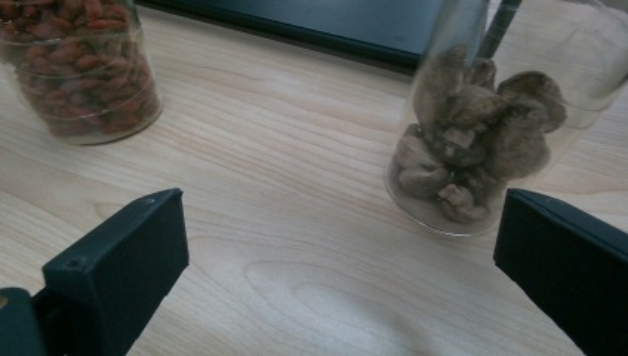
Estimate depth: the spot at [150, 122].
Close to 0.183 meters.

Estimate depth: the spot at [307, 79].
Close to 0.229 meters.

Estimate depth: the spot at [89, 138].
Close to 0.167 meters.

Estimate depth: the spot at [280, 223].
Close to 0.146 meters.

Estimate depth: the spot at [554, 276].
Close to 0.073 meters.

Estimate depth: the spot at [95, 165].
Close to 0.162 meters.

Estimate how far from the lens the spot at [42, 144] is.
Looks like 0.169 meters.

